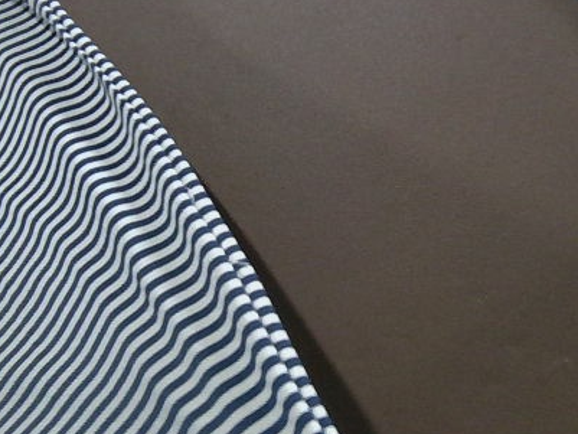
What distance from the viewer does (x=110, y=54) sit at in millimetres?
308

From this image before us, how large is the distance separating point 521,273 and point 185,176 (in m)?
0.127

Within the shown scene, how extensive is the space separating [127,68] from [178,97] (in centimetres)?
3.0

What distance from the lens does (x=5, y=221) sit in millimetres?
287

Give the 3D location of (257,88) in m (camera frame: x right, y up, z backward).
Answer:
(-0.013, 0.054, -0.283)

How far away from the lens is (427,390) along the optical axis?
0.247m

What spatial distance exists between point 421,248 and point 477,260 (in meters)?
0.022

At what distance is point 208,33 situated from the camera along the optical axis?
293 mm

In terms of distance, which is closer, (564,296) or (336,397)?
(564,296)

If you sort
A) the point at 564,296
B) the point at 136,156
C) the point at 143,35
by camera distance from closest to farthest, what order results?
the point at 564,296
the point at 136,156
the point at 143,35

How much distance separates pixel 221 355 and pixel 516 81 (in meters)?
0.148

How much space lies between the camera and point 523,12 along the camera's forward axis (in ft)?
0.819

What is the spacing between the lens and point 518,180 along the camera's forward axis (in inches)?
9.62

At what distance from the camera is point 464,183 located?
0.822ft

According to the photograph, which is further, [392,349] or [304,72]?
[304,72]

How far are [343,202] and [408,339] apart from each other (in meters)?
0.059

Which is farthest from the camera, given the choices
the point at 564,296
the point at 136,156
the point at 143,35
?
the point at 143,35

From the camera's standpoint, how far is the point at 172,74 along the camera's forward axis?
0.972 ft

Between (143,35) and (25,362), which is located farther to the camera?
(143,35)

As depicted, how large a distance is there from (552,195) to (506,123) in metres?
0.032

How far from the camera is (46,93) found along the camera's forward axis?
0.958 ft

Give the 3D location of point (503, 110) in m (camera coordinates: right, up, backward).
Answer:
(0.081, 0.040, -0.248)

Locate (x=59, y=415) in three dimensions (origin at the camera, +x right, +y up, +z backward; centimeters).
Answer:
(-8.5, -7.4, -25.2)
